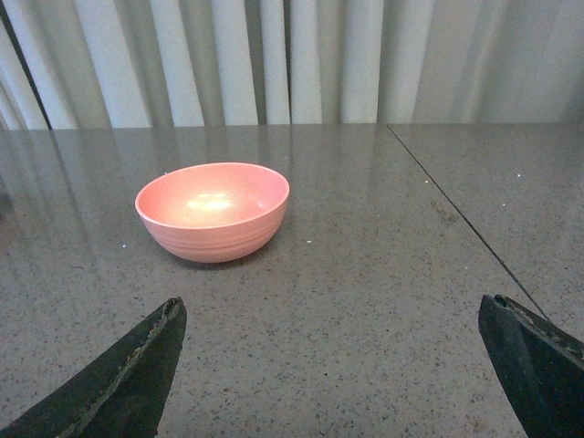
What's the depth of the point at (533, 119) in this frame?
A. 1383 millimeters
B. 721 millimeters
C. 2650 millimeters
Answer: B. 721 millimeters
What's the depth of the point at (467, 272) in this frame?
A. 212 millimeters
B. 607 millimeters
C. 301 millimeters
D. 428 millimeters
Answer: C. 301 millimeters
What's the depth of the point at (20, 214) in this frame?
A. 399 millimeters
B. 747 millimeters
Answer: A. 399 millimeters
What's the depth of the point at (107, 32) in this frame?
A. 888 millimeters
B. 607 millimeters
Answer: B. 607 millimeters
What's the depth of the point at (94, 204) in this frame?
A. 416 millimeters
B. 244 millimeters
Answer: A. 416 millimeters
